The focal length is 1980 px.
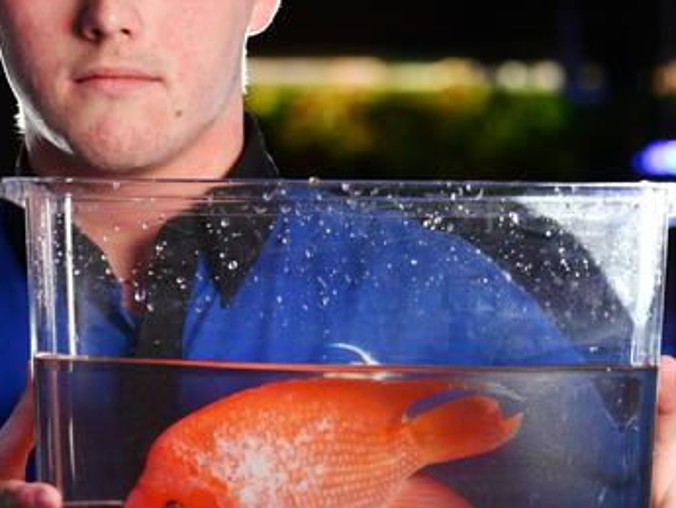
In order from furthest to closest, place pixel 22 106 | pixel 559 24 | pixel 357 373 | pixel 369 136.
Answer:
pixel 369 136 > pixel 559 24 > pixel 22 106 > pixel 357 373

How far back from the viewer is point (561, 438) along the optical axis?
0.98m

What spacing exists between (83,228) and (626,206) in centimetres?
28

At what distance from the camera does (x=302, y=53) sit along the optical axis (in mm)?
11499

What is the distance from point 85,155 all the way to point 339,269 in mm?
267

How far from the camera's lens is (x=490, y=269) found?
1014 millimetres

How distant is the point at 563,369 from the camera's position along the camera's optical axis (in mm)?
986

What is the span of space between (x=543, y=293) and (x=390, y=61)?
11353 millimetres

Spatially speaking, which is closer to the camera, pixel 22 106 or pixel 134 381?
pixel 134 381

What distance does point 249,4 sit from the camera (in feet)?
4.32

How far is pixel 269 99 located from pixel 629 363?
11.7 meters

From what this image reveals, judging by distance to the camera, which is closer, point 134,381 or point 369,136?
point 134,381

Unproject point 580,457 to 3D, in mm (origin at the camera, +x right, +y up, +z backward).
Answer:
(119, -100, -979)

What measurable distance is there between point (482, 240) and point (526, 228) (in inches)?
0.9

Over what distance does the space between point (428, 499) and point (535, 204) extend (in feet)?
0.54

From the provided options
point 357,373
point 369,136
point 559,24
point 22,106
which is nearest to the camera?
point 357,373

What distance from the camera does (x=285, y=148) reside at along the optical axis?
498 inches

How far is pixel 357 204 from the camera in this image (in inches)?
40.3

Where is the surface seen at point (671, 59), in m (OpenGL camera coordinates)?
(1.09, 0.64, -6.55)

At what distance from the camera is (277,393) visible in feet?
3.13

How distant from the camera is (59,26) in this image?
1.21 metres

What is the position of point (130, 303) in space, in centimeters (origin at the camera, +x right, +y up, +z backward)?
(-10, -2, -100)
